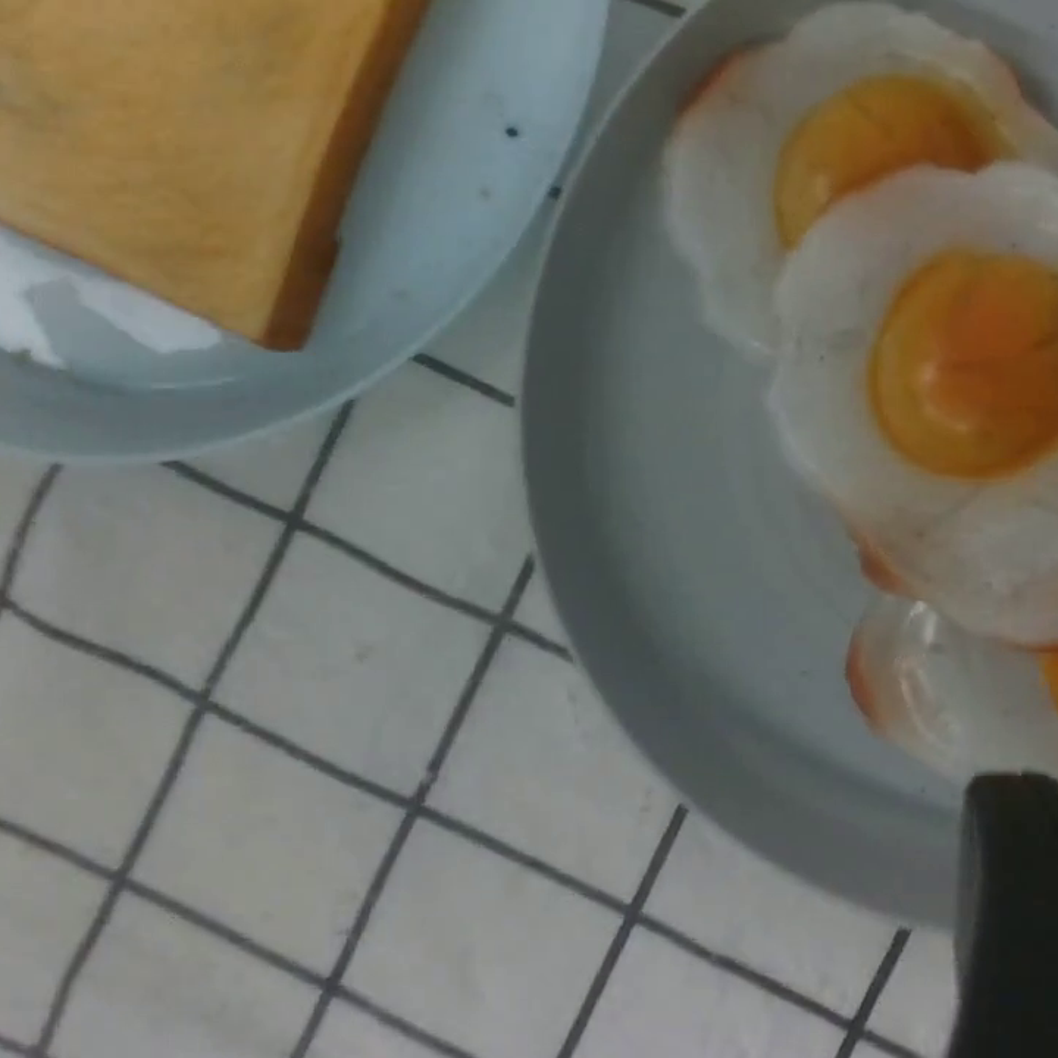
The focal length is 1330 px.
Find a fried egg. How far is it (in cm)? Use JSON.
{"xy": [875, 97], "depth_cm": 24.6}
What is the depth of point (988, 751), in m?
0.249
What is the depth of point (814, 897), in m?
0.259
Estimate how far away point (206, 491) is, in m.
0.270
